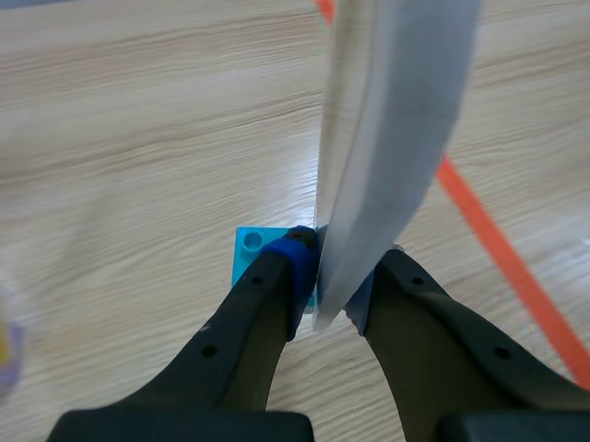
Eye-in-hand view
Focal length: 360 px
i need the depth for pixel 517,278
Report lengths in millimeters.
=> approximately 247 mm
i need the depth for pixel 421,367
Report lengths in millimeters.
=> approximately 103 mm
Distance from pixel 138,377 to pixel 498,237 in millimeters?
=> approximately 256 mm
Estimate, in the real 3D scene, the distance from pixel 517,278 to pixel 489,129. Report lengths in millimeters.
=> approximately 143 mm
quick q: pixel 138,377 under 120 mm from the cam?
=> nope
